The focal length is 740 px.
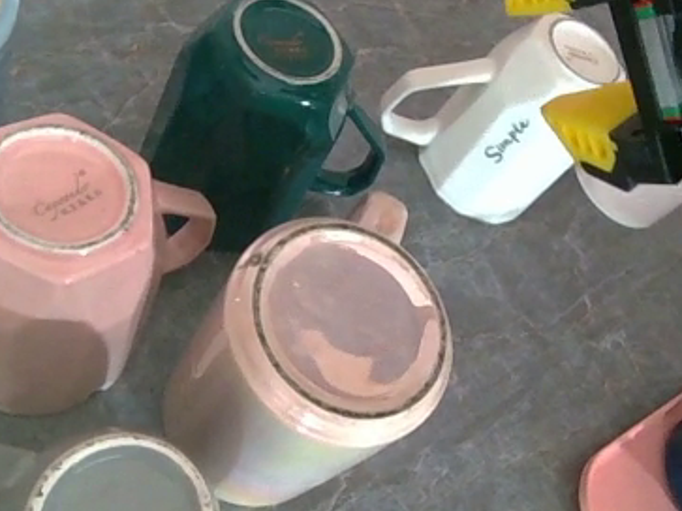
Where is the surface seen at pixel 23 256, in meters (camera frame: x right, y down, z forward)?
(-0.095, 0.000, 0.224)

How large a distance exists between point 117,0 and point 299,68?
0.593 feet

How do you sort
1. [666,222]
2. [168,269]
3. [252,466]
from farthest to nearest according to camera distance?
[666,222], [168,269], [252,466]

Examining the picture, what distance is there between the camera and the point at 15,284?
22.7cm

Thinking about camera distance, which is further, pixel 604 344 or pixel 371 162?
pixel 604 344

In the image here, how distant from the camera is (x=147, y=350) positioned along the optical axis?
339mm

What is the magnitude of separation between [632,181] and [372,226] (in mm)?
100

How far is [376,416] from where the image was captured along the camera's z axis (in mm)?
237

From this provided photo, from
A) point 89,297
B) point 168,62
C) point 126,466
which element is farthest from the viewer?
point 168,62

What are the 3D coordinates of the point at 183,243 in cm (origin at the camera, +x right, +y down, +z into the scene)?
(-7.2, -0.5, 34.2)

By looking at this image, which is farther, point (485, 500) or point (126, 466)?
point (485, 500)

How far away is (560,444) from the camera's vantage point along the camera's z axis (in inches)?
15.98

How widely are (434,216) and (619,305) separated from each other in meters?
0.140

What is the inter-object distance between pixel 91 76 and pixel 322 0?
0.172 m

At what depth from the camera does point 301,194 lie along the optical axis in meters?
0.356

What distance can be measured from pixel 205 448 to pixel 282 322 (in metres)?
0.078

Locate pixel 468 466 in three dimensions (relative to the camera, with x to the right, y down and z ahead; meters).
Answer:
(0.066, 0.110, 0.376)

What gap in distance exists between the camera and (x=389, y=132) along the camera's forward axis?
0.453 m

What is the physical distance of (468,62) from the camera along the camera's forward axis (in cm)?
40.9

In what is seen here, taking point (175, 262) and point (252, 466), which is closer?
point (252, 466)

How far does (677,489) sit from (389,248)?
26.3 centimetres

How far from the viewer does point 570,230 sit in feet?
1.610

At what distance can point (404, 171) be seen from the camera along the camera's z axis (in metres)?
0.456
